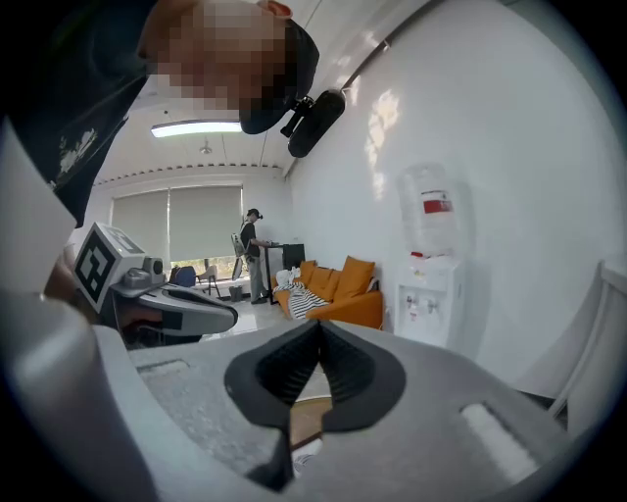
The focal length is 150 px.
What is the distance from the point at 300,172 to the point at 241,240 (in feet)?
5.69

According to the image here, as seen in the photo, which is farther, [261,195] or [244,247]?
[261,195]

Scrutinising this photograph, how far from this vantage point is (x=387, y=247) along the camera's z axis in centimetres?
113.0

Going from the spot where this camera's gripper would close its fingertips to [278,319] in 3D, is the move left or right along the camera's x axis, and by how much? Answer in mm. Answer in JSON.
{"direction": "left", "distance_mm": 543}

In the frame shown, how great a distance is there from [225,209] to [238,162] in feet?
3.62

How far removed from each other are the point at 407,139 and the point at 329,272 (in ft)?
4.82

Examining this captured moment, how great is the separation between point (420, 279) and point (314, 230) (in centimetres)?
186.6

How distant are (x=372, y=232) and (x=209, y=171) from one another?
3.58 meters

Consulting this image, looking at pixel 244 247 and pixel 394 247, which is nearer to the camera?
pixel 394 247

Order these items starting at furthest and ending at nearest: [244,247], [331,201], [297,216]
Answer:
[297,216]
[244,247]
[331,201]

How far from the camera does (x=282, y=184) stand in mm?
3421

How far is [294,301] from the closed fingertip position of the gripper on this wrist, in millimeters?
1641

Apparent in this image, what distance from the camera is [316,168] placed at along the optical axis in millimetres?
2097

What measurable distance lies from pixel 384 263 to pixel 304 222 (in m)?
1.85

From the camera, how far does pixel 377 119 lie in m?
1.00

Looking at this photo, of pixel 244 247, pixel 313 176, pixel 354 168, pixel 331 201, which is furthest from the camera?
pixel 244 247

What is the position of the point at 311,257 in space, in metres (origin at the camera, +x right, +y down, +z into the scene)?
(-0.107, 0.185, 2.565)

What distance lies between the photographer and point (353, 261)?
1.44 metres

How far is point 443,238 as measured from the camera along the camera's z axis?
0.57 m

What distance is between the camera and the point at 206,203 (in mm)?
2876

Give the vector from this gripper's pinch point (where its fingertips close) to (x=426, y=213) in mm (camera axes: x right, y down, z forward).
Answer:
(510, -207, 476)

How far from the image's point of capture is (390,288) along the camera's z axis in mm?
1119

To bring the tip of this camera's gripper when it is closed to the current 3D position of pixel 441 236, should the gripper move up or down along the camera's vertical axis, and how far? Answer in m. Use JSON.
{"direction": "up", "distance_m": 0.099}

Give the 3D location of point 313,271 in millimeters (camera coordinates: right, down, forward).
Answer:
(-61, 355, 2132)

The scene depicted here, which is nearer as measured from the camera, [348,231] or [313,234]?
[348,231]

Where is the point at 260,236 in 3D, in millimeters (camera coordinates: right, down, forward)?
(-1277, -224, 3182)

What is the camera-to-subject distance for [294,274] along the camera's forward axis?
8.178ft
